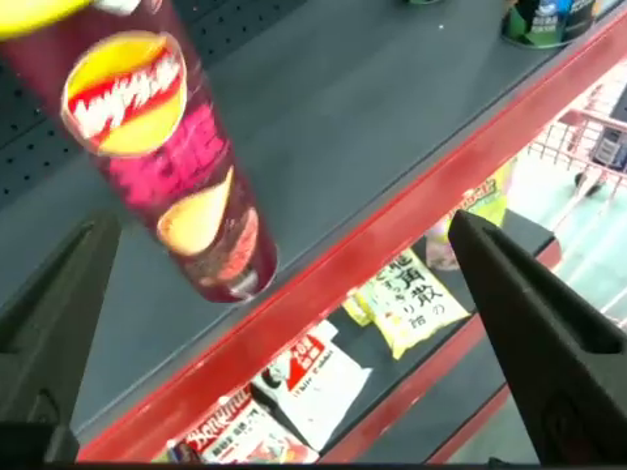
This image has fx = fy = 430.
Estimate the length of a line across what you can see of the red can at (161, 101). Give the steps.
Actual span ≈ 6.0 cm
Edges: (94, 160), (201, 68)
Apparent span = √((201 − 94)² + (160 − 68)²) = 141 px
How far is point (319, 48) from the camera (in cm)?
44.4
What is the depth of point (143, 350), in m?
0.289
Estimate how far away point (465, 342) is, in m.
0.660
